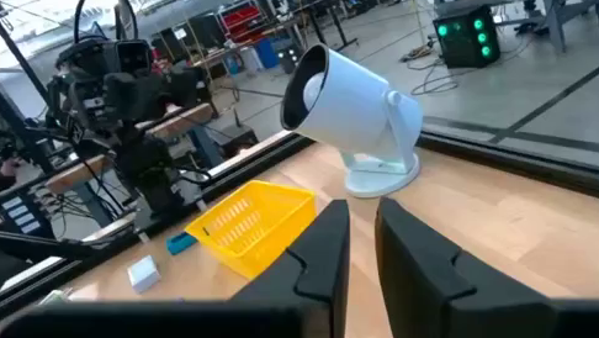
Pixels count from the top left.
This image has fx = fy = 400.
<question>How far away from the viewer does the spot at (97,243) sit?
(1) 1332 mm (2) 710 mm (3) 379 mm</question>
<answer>2</answer>
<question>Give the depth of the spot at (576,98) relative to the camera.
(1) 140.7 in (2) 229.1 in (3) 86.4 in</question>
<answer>3</answer>
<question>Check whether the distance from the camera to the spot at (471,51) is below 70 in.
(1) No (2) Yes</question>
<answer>1</answer>
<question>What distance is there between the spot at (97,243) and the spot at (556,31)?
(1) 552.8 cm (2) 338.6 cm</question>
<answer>2</answer>
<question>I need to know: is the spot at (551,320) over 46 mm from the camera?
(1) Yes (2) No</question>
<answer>2</answer>
